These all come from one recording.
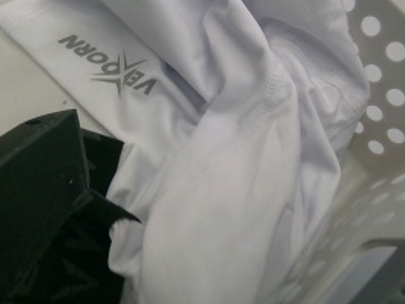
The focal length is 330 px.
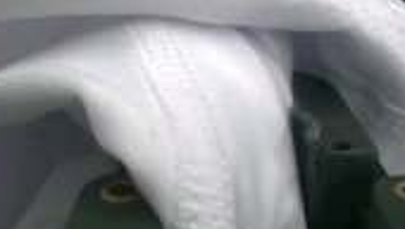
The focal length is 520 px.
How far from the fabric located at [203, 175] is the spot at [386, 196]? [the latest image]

distance from the spot at [386, 196] to the fabric located at [203, 175] is roughly 2.9cm

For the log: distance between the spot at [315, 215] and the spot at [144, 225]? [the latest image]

Straight-line distance, the spot at [315, 215] to the spot at [144, 225]: 3.2cm.

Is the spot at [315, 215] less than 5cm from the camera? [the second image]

no

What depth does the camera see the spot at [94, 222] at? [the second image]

The z-distance from the camera to the spot at [94, 222] is 7.5cm.

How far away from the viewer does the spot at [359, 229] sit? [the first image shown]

The spot at [359, 229] sits 13.8cm from the camera.

